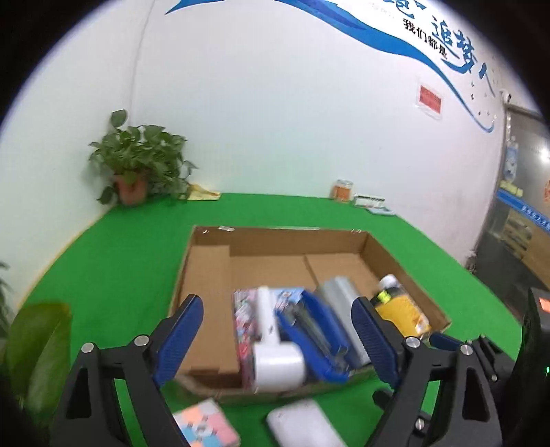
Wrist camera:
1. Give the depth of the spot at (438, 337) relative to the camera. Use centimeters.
15.0
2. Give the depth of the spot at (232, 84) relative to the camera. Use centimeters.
74.7
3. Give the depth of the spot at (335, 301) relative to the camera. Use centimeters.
30.3
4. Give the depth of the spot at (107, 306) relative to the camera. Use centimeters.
30.6
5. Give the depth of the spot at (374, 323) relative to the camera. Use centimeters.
8.5
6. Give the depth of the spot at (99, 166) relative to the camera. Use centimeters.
59.5
